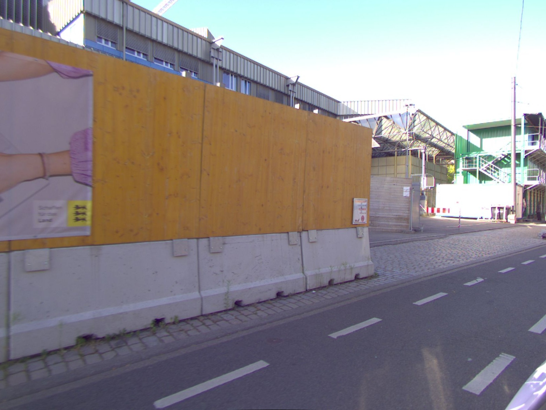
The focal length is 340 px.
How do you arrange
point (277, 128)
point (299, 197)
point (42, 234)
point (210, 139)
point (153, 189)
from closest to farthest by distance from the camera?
point (42, 234) < point (153, 189) < point (210, 139) < point (277, 128) < point (299, 197)

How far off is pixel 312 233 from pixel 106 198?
135 inches

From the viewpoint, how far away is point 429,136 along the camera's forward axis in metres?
31.2

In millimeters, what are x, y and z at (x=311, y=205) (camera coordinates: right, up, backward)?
(676, -6, -6025)

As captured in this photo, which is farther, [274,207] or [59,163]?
[274,207]

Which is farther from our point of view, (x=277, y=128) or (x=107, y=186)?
(x=277, y=128)

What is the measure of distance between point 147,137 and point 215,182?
1.07 meters

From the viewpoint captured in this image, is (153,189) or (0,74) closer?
(0,74)

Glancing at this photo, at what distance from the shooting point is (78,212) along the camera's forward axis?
366 cm

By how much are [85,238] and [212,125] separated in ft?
6.71

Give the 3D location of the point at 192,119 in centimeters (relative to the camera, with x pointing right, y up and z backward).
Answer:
(-105, 108, -443)

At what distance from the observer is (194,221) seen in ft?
15.0

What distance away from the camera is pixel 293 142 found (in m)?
5.64

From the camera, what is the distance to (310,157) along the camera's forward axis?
5.92 m

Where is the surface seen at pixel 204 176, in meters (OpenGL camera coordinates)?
(-0.94, 0.37, -4.62)

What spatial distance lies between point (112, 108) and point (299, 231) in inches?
134

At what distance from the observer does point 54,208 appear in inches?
139

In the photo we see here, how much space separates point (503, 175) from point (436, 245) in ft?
82.3

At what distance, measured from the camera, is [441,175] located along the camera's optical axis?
43.8 metres

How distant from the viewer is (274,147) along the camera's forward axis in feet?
17.6

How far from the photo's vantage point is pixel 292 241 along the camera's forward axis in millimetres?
5717

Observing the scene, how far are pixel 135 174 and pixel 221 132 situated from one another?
51.7 inches

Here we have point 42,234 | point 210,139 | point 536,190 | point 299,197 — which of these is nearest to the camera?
point 42,234
